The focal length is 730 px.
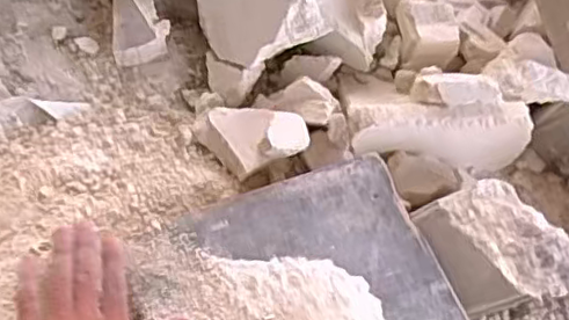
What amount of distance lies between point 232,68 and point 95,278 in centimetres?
26.4

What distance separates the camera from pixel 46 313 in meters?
0.515

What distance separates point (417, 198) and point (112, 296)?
0.296 m

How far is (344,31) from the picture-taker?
715 millimetres

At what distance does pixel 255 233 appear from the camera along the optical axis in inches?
24.20

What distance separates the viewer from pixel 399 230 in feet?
2.086

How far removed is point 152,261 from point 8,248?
0.386ft

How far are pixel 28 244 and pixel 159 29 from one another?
0.861 feet

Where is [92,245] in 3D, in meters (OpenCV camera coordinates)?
(-0.153, 0.068, 0.566)

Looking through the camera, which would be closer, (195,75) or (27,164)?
(27,164)

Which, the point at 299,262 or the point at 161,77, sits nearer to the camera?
the point at 299,262

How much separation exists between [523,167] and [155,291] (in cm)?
40.5

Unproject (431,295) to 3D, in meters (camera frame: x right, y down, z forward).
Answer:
(0.120, 0.111, 0.611)

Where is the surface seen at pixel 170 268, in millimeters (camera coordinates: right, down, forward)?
(-93, 89, 589)

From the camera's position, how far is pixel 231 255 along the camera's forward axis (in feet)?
1.977

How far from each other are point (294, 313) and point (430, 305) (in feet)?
0.371

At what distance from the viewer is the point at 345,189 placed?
0.643 m

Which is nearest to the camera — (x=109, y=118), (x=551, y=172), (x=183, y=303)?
(x=183, y=303)

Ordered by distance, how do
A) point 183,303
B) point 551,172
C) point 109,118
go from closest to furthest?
point 183,303
point 109,118
point 551,172

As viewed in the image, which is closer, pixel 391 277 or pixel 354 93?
pixel 391 277

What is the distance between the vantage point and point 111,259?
566 mm

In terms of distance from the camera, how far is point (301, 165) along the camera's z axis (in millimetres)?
706

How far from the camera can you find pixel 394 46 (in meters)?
0.779
